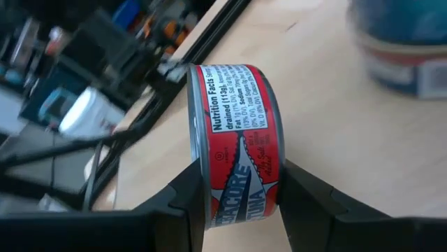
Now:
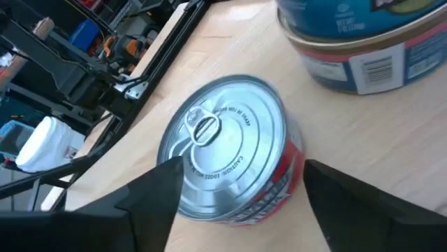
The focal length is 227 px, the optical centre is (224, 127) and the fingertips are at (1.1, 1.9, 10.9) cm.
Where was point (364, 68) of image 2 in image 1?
[434, 73]
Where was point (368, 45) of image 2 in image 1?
[444, 52]
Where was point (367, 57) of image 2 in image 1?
[440, 63]
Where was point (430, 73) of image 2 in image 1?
out of view
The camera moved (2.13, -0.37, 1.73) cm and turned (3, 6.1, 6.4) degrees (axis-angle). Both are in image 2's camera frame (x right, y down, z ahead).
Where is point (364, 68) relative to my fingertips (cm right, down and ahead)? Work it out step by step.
In image 1: (434, 73)
Lens distortion: small, but the point shifts too little to triangulate reliably
Depth by eye ≈ 10.2 cm
Right of the camera = (x - centre x) · depth / focal length = (364 - 224) · 10.2 / 227 = 6.3 cm
Down from the camera = (y - centre y) · depth / focal length = (68 - 127) · 10.2 / 227 = -2.7 cm
From the fingertips = (right, down, depth) - fingertips = (6.3, -2.7, 10.2) - (1.1, 1.9, 10.9) = (5.2, -4.6, -0.7) cm
Between the fingers? no
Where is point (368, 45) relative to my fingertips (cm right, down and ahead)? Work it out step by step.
In image 1: (444, 52)
Lens distortion: small
Without the rotation = (444, 52) rotated by (-3, -6.1, -6.4) degrees = (390, 51)
Shift in x = 390 - 368 = 22 px
Pixels from centre = 390 - 224 = 166 px
Depth = (focal length · move right - pixels from centre · move ahead) / shift = (227 · 2.13 - 166 · 1.73) / 22 = (483.51 - 287.18) / 22 = 196.33 / 22 = 8.9 cm
Right of the camera = (x - centre x) · depth / focal length = (368 - 224) · 8.9 / 227 = 5.6 cm
Down from the camera = (y - centre y) · depth / focal length = (45 - 127) · 8.9 / 227 = -3.2 cm
From the fingertips = (right, down, depth) - fingertips = (5.6, -3.2, 8.9) - (1.1, 1.9, 10.9) = (4.5, -5.1, -2.0) cm
Between the fingers? no
